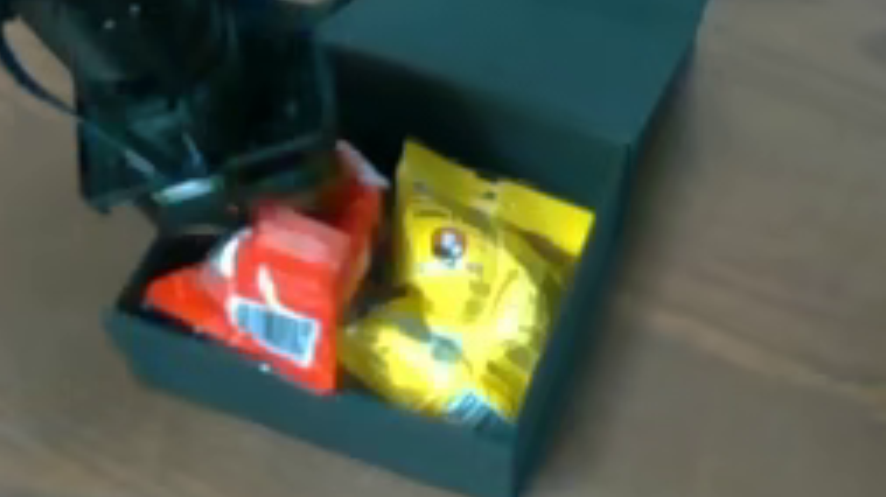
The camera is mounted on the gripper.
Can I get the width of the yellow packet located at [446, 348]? approx. 83 mm
